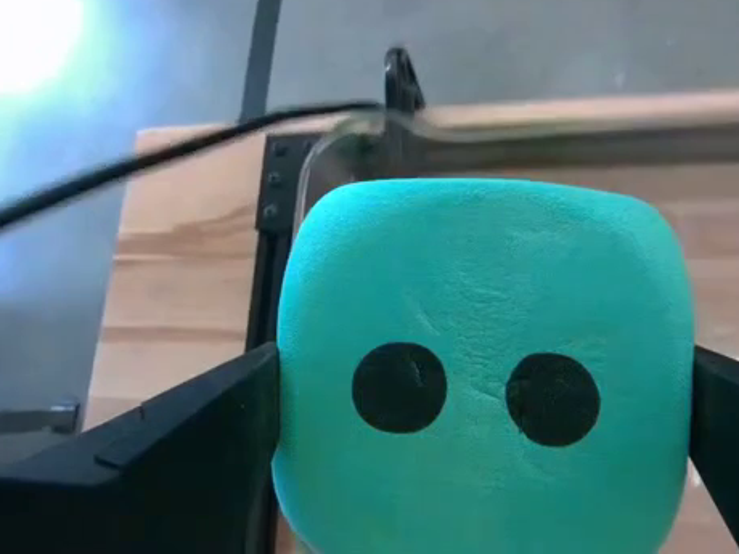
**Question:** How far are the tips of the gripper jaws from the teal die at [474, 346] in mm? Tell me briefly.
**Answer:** Close to 19 mm.

